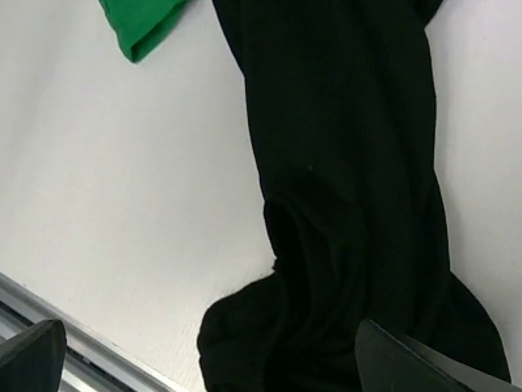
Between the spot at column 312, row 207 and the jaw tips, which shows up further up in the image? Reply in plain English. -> In the image, the spot at column 312, row 207 appears further up.
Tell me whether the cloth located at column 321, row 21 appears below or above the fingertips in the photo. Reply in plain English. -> The cloth located at column 321, row 21 appears above the fingertips in the photo.
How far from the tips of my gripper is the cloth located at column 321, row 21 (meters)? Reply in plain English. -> The Euclidean distance from the gripper fingertips to the cloth located at column 321, row 21 is 0.253 m.
